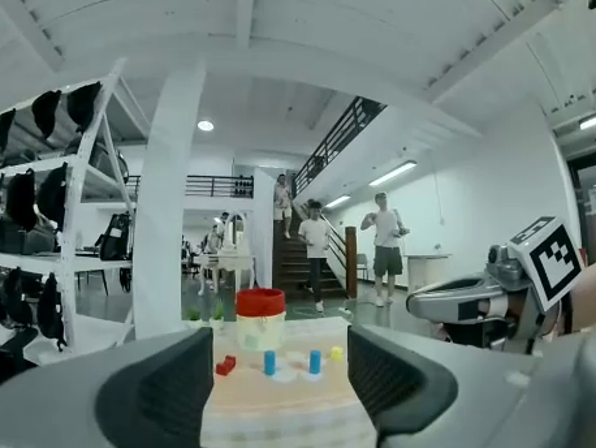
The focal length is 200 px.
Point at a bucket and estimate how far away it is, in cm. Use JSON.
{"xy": [259, 309], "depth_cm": 61.6}
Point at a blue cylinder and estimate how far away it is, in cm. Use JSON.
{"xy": [268, 354], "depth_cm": 47.8}
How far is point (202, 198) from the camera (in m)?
6.590
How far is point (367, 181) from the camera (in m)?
4.504
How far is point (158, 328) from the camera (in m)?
0.943
